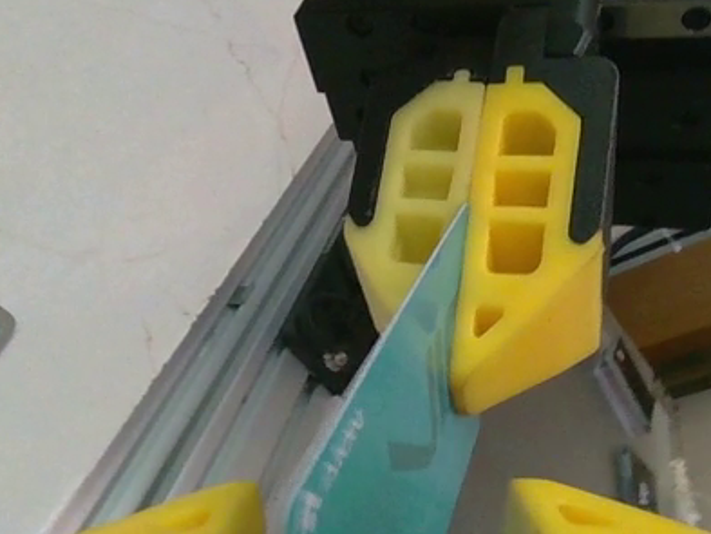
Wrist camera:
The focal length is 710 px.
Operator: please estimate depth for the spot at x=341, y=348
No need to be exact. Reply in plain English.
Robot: From the viewpoint of this photo, the spot at x=341, y=348 is 42 cm away.
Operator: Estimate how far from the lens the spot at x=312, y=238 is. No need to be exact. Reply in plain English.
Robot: The spot at x=312, y=238 sits 46 cm from the camera.
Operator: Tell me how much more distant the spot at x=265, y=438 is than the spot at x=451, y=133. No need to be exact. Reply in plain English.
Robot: Relative to the spot at x=451, y=133, the spot at x=265, y=438 is further back by 22 cm.
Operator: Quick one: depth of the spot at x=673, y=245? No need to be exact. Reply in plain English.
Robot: Looking through the camera, the spot at x=673, y=245 is about 72 cm away.
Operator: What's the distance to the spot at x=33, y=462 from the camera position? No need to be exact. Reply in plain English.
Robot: The distance between the lens and the spot at x=33, y=462 is 28 cm.
